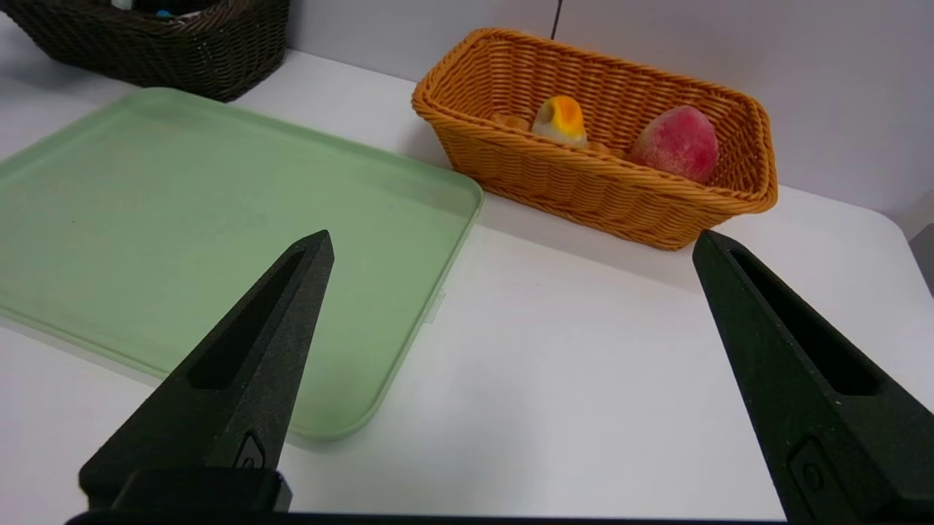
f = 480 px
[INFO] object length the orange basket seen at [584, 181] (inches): 11.4
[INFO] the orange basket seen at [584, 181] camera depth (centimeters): 37.8
